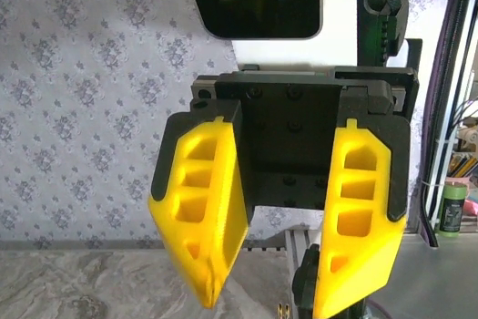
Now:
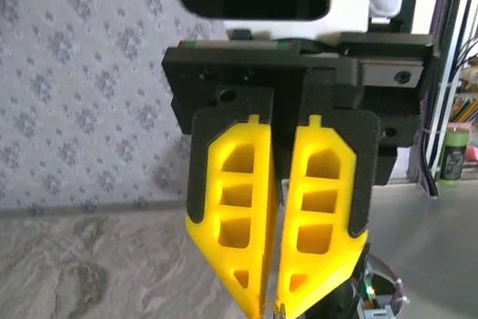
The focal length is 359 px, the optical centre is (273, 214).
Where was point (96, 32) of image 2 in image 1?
[121, 81]
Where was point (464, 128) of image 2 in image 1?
[462, 182]
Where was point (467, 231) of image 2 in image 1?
[467, 282]
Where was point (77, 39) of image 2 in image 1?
[103, 86]
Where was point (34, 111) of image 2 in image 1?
[54, 149]
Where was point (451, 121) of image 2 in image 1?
[449, 176]
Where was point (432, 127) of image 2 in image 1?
[431, 180]
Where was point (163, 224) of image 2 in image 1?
[166, 262]
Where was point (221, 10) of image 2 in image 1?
moved
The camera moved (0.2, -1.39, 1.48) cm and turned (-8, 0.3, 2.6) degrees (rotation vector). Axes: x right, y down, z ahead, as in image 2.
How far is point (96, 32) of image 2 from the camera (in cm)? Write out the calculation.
In image 1: (121, 81)
Lens distortion: small
Without the rotation = (121, 81) rotated by (8, -0.3, -2.6) degrees = (102, 28)
Disparity in x = 102 - 96 = 6 px, too small to triangulate
Depth by eye ≈ 58.9 cm
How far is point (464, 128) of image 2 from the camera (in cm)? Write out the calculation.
In image 1: (462, 182)
Lens distortion: small
Without the rotation = (462, 182) rotated by (8, -0.3, -2.6) degrees = (461, 122)
Disparity in y = 122 - 128 = -6 px, too small to triangulate
Depth by eye ≈ 70.0 cm
